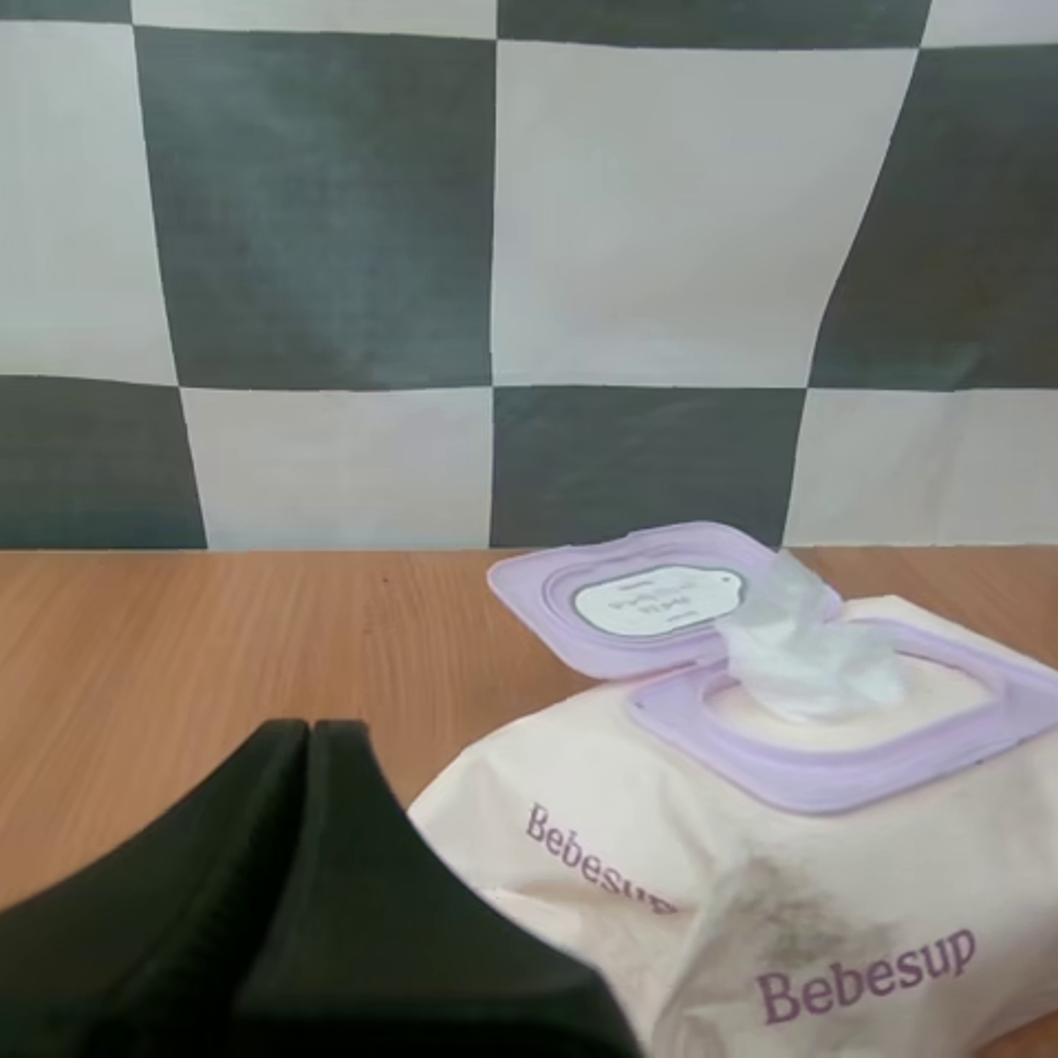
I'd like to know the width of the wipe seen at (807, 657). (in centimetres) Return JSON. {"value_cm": 4.2}
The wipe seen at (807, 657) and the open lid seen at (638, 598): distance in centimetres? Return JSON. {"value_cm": 6.8}
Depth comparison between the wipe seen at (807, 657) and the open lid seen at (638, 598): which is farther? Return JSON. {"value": "open lid"}
